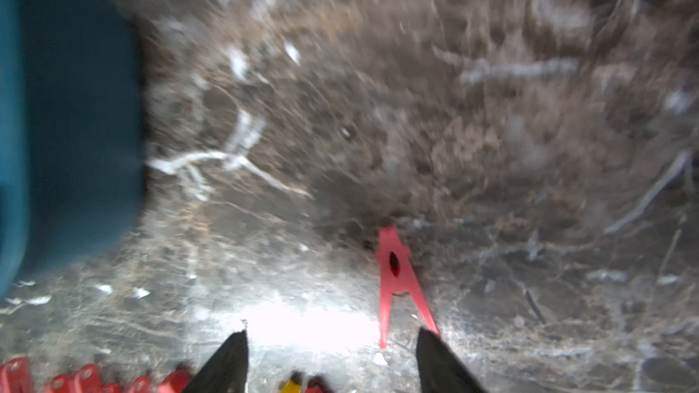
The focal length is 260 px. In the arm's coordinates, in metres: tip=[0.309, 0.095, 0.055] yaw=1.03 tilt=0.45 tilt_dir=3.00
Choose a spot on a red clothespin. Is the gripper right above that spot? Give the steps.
Red clothespin: pixel (396, 270)
Where the gripper would land: (347, 288)
Error right in the image ~ 0.025 m
Error up in the image ~ 0.014 m
Image right, in the arm's axes = (cos(yaw), sin(yaw)) = (cos(1.03), sin(1.03)) = (0.515, 0.857)
Image up, in the arm's axes = (-sin(yaw), cos(yaw)) = (-0.857, 0.515)
Move = error right * image right + error up * image up = 0.025 * (0.515, 0.857) + 0.014 * (-0.857, 0.515) = (0.001, 0.029) m
New position = tip + move = (0.309, 0.095) + (0.001, 0.029) = (0.310, 0.124) m
Length of the move = sqrt(0.001**2 + 0.029**2) = 0.029 m
Lined up (within 0.02 m)? 0.029 >= 0.02, so no
